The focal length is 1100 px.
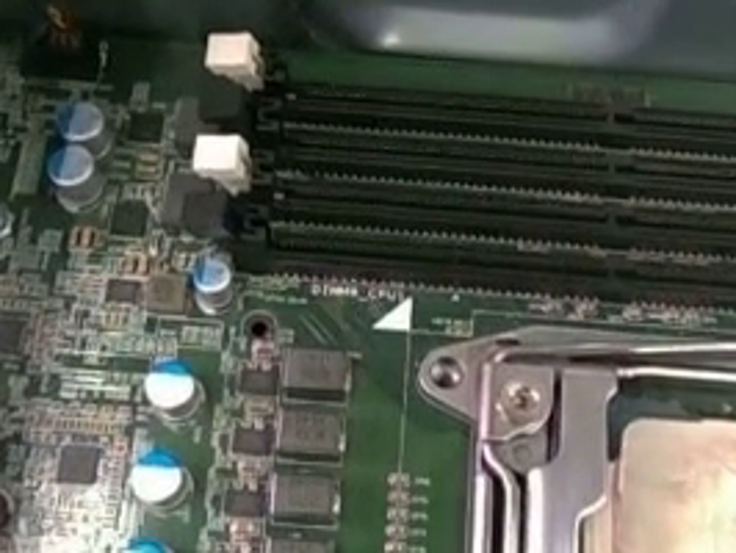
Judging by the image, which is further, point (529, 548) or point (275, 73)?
point (275, 73)

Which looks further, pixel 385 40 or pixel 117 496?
pixel 385 40

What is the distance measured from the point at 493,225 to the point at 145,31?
7.6 cm

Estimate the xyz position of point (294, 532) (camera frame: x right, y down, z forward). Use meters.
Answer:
(-0.012, 0.041, 0.174)

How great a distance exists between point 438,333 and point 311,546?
0.042m

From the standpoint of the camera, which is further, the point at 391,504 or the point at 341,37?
the point at 341,37

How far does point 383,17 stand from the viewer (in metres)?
0.207

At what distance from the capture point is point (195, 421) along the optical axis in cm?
18.1

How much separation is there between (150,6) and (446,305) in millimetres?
77

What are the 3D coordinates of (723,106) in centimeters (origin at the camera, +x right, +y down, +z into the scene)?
(6.6, -3.1, 20.3)

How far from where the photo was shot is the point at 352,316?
0.189m

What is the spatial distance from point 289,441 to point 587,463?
1.87 inches

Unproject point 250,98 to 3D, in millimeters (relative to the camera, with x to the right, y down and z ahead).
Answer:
(-20, -30, 188)

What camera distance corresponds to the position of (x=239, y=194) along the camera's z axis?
185 millimetres

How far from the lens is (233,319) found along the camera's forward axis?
0.188 meters

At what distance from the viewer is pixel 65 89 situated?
0.205 m

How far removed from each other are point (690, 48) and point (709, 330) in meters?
0.054

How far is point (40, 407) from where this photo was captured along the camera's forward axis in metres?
0.182

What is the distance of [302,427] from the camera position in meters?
0.175

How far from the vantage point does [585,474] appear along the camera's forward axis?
0.173m
